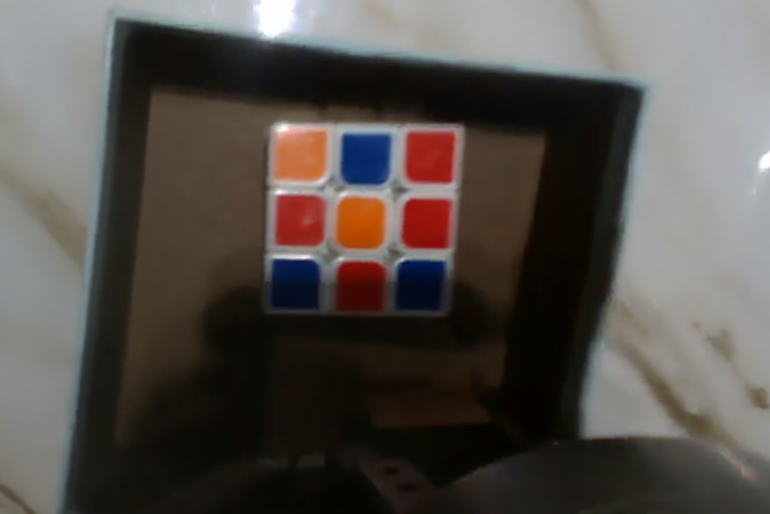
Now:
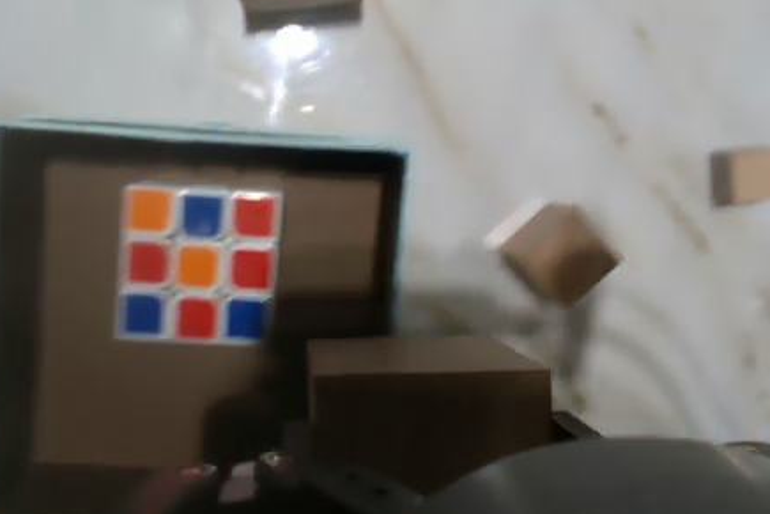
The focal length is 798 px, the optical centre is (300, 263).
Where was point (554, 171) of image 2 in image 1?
[738, 134]
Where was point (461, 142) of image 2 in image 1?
hidden
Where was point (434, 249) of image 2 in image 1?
hidden
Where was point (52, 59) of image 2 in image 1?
out of view
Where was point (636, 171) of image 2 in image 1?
out of view
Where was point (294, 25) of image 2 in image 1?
out of view
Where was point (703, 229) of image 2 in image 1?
out of view
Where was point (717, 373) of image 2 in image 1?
out of view
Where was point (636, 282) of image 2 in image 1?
out of view
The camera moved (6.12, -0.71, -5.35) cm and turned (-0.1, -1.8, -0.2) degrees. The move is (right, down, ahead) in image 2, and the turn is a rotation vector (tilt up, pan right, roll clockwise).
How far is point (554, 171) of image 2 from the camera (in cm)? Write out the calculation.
In image 1: (738, 134)
Lens distortion: small
Without the rotation = (738, 134) rotated by (0.1, 1.8, 0.2) degrees = (772, 132)
Disparity in x = 772 - 554 = 218 px
Pixels from centre = 772 - 300 = 472 px
Depth = (focal length * move right - pixels from centre * move ahead) / disparity = (798 * 6.12 - 472 * (-5.35)) / 218 = (4883.76 - (-2525.2)) / 218 = 7408.96 / 218 = 34.0 cm
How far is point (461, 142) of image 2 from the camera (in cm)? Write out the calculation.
In image 1: hidden, so can't triangulate
Estimated depth ≈ 34.0 cm
